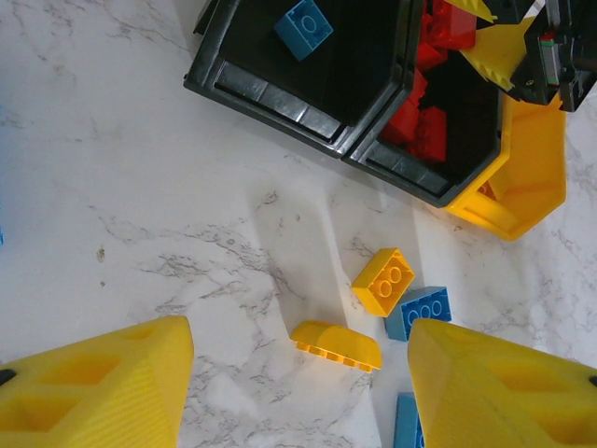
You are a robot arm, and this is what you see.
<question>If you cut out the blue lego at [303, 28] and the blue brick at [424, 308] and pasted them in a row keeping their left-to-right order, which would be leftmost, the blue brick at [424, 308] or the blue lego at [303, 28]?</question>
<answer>the blue lego</answer>
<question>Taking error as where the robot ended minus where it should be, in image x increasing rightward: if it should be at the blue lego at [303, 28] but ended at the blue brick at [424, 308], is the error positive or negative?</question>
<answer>positive</answer>
